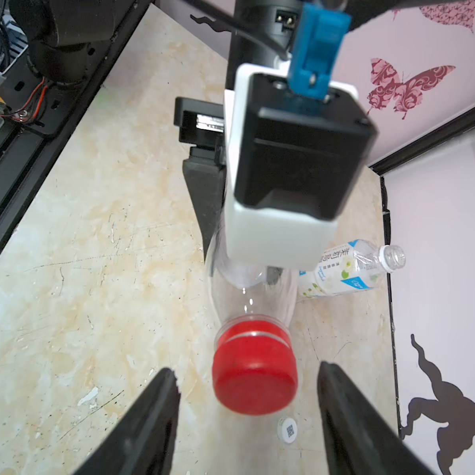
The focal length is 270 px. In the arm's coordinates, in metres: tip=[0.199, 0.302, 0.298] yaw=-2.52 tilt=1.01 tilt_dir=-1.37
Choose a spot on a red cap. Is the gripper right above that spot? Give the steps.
Red cap: pixel (254, 379)
Spot straight below the gripper: (250, 380)
Offset right in the image ≈ -0.001 m
Offset up in the image ≈ 0.001 m
Image right, in the arm's axes = (cos(yaw), sin(yaw)) = (cos(-2.52), sin(-2.52)) = (-0.813, -0.582)
Image up, in the arm's axes = (-sin(yaw), cos(yaw)) = (0.582, -0.813)
Move = offset right × image right + offset up × image up = -0.001 × (-0.813, -0.582) + 0.001 × (0.582, -0.813) = (0.001, 0.000) m
Goal = tip + move = (0.199, 0.302) + (0.001, 0.000) = (0.200, 0.302) m
Distance to move = √(0.001² + 0.000²) = 0.001 m
Lined up (within 0.02 m)? 0.001 < 0.02, so yes
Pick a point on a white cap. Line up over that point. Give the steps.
White cap: pixel (288, 430)
Spot straight below the gripper: (250, 380)
Offset right in the image ≈ 0.254 m
Offset up in the image ≈ -0.088 m
Image right, in the arm's axes = (cos(yaw), sin(yaw)) = (cos(-2.52), sin(-2.52)) = (-0.813, -0.582)
Image up, in the arm's axes = (-sin(yaw), cos(yaw)) = (0.582, -0.813)
Move = offset right × image right + offset up × image up = 0.254 × (-0.813, -0.582) + (-0.088) × (0.582, -0.813) = (-0.258, -0.076) m
Goal = tip + move = (0.199, 0.302) + (-0.258, -0.076) = (-0.059, 0.226) m
Distance to move = √((-0.258)² + (-0.076)²) = 0.269 m
Already lined up (within 0.02 m)? 0.269 ≥ 0.02, so no
